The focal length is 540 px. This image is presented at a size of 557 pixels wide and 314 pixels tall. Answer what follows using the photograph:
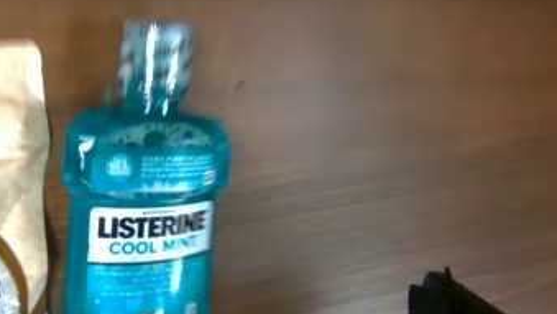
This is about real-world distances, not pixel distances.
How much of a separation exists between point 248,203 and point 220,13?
0.337 feet

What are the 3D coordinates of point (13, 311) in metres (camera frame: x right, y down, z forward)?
(-0.114, 0.067, 0.223)

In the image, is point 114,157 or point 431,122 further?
point 431,122

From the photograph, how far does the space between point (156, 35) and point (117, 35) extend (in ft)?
0.110

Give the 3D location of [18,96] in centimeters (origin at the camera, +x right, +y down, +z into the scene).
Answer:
(-11.2, -2.6, 21.7)

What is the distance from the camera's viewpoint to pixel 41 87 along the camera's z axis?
0.729ft

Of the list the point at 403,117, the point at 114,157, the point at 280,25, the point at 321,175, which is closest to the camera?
the point at 114,157

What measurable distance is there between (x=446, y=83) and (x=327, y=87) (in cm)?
9.6

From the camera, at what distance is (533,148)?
1.387 feet

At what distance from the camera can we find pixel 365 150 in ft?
1.093

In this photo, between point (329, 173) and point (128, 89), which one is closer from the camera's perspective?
point (128, 89)

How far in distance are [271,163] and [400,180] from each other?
9.8 centimetres

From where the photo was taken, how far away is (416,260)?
37.8 cm

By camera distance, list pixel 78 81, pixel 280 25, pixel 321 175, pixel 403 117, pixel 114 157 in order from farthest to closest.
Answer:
1. pixel 403 117
2. pixel 321 175
3. pixel 280 25
4. pixel 78 81
5. pixel 114 157

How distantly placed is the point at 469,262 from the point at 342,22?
20.7 centimetres

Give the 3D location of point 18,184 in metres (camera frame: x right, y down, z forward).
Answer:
(-0.115, 0.013, 0.225)

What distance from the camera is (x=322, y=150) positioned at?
12.40 inches

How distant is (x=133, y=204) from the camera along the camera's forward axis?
0.718 ft

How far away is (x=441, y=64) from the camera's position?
0.353 m

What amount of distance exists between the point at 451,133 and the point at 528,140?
0.083 meters

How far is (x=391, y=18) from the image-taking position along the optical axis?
32.4cm

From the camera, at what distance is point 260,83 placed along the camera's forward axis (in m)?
0.283
